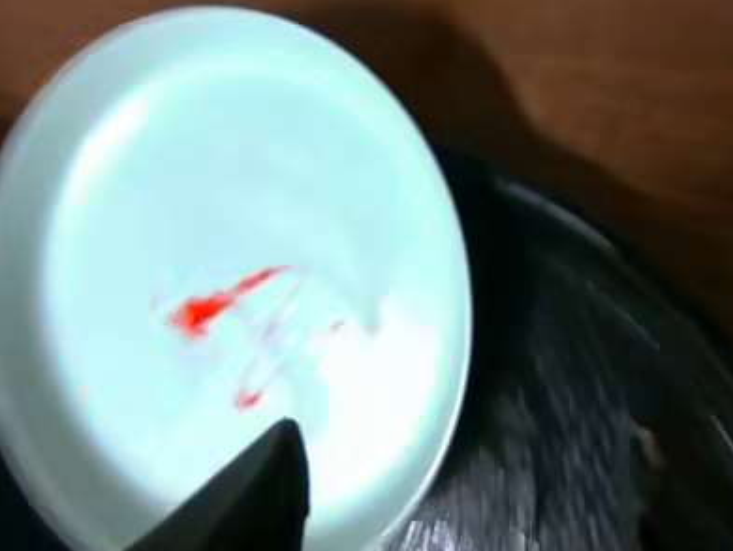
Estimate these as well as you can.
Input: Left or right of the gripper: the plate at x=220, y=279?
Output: For the plate at x=220, y=279, it's left.
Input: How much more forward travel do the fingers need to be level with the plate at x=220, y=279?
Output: 118 millimetres in the pointing direction.
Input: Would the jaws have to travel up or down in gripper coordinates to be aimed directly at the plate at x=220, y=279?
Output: Move down.
